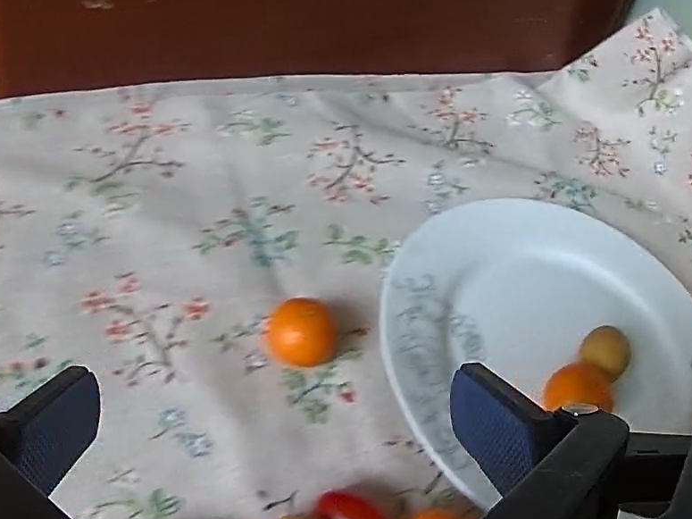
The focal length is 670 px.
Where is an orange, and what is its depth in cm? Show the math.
Location: (303, 338)
Endpoints: (265, 333), (337, 333)
Size in the image = 337 − 265 = 72 px
Actual size ≈ 3.0 cm
Depth = focal length × actual size / size in the image = 670 × 3.0 / 72 = 27.9 cm
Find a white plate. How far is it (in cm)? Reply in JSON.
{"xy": [506, 285], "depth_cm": 33.0}
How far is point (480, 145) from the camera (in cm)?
41.3
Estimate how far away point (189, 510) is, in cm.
22.9
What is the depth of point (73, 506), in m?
0.22
